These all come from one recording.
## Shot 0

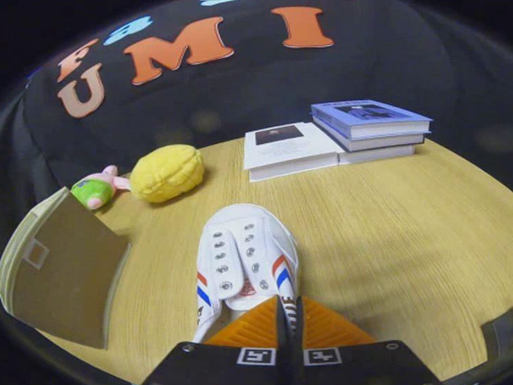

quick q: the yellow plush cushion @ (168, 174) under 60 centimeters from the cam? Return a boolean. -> true
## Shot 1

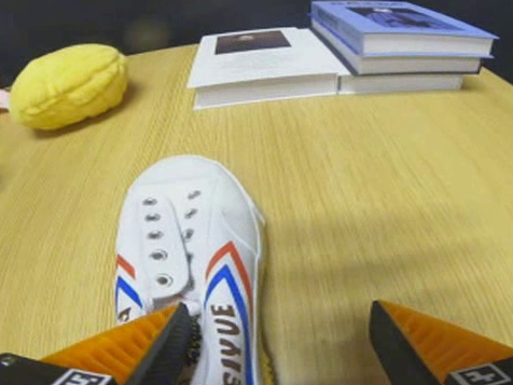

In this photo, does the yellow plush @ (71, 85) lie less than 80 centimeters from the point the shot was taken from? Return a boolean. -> true
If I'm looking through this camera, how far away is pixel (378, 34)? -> 32.1 centimeters
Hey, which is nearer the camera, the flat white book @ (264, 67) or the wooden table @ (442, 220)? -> the wooden table
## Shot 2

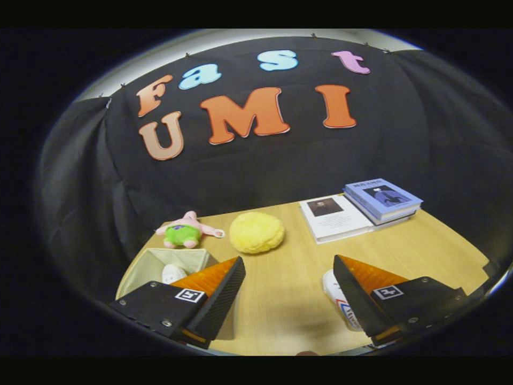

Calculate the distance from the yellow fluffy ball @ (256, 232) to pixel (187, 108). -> 71.3 centimeters
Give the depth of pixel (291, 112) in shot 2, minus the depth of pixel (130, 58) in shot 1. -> 10.6 centimeters
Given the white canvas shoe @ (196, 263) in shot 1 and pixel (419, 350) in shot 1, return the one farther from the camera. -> the white canvas shoe @ (196, 263) in shot 1
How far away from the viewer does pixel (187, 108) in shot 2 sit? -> 70.6 centimeters
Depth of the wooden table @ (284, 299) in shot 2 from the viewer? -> 30.8 centimeters
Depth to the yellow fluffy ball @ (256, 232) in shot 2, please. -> 45.5 centimeters
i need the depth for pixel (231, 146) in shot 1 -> 32.6 centimeters
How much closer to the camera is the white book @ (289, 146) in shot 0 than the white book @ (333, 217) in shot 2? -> 9.4 centimeters
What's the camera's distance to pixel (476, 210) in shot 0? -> 21.1 centimeters
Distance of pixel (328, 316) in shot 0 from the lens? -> 10.0 centimeters
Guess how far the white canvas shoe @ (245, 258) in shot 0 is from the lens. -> 15.5 centimeters
